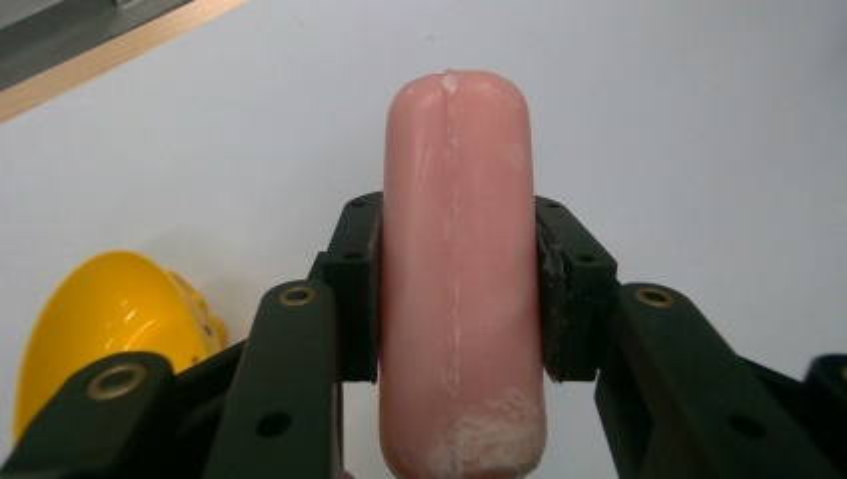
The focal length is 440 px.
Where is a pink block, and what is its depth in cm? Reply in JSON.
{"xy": [462, 428], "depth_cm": 7.0}
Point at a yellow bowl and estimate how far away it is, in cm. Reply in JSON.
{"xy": [124, 306], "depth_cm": 20.1}
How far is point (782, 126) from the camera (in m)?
0.270
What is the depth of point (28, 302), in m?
0.243
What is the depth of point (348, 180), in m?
0.269
